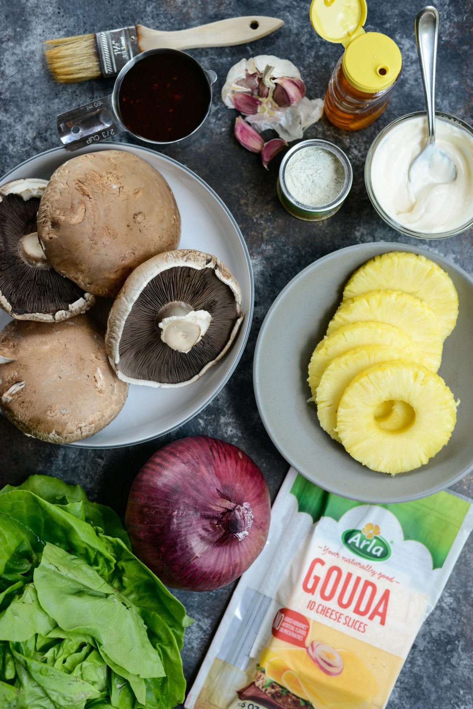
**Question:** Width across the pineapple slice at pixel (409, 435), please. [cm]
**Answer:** 8.4 cm.

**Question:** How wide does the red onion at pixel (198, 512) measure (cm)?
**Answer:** 10.2 cm.

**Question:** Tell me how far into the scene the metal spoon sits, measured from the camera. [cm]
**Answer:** 52.9 cm.

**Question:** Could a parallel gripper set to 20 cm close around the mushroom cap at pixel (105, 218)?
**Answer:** Yes.

